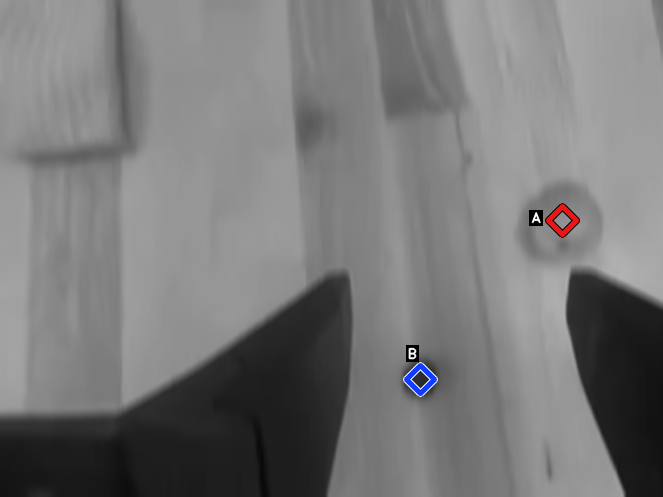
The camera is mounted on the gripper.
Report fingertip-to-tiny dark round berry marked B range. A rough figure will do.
142mm

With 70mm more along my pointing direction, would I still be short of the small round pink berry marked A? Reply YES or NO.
YES

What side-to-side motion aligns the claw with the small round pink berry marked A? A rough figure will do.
52mm to the right

